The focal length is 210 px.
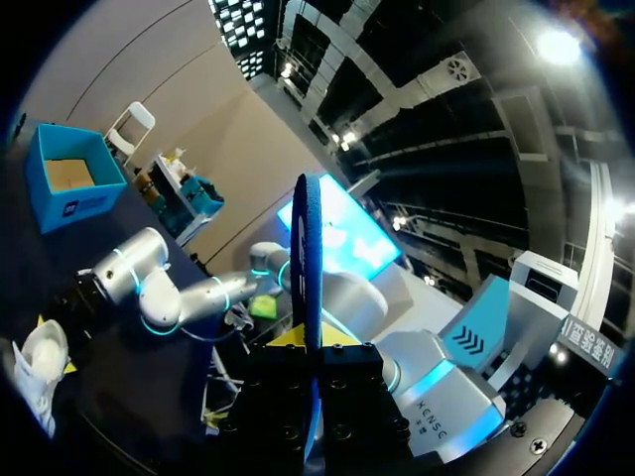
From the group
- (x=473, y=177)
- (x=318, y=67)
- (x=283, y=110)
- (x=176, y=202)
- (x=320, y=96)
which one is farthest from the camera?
(x=283, y=110)

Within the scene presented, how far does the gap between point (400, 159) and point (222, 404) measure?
5.876 meters

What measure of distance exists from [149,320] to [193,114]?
2.525 meters

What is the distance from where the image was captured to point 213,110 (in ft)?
6.433

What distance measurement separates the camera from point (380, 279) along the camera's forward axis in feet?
7.806

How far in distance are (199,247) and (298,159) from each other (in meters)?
1.498

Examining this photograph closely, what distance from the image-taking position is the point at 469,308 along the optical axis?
5.323ft

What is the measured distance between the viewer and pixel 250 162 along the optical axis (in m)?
2.111

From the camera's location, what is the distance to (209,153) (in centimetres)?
203.6

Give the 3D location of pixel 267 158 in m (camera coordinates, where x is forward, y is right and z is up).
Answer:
(2.125, -0.529, 0.928)

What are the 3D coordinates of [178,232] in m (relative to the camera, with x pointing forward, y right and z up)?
(1.534, -1.189, 0.090)

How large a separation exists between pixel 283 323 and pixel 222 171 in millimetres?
1739

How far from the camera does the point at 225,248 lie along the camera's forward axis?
7.170 feet

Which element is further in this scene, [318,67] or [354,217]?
[318,67]

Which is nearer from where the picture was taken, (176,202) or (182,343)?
(182,343)

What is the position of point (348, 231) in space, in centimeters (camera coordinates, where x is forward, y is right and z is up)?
(181.6, 28.7, 10.0)

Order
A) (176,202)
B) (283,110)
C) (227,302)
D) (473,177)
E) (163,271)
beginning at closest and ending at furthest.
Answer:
1. (163,271)
2. (227,302)
3. (176,202)
4. (473,177)
5. (283,110)

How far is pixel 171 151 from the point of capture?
1962mm

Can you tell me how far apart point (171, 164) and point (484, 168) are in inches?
193.80

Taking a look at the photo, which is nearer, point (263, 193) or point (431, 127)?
point (263, 193)

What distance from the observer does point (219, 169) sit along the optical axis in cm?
207.8

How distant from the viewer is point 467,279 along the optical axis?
5.067m

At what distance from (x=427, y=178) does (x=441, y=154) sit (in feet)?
2.964
